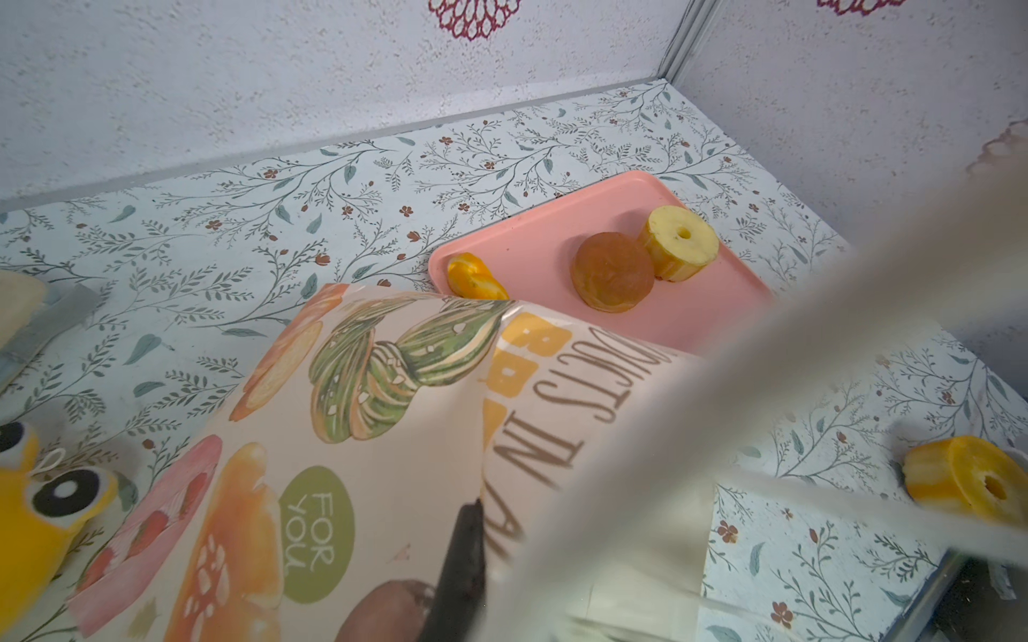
**Does the round brown bun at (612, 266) come in narrower than 7 inches? Return a boolean.**
true

**Along the camera's axes, how far is it from the pink tray at (526, 246) to the round brown bun at (612, 266) in each of left/right, up/down and forward/back? In inches, please. Count right and down and forward as positive.**
+3.5, +1.2, -2.0

